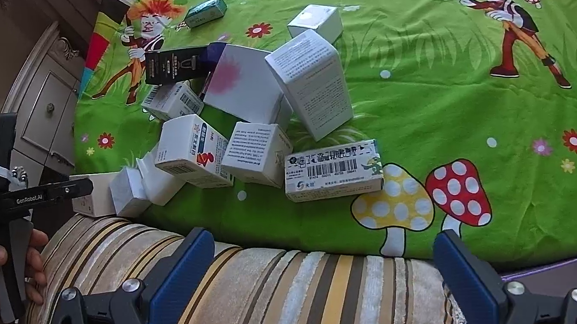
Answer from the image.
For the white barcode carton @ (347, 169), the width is 3.8 cm.
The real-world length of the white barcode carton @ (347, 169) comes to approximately 7.3 cm.
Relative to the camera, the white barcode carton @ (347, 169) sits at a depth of 19.3 cm.
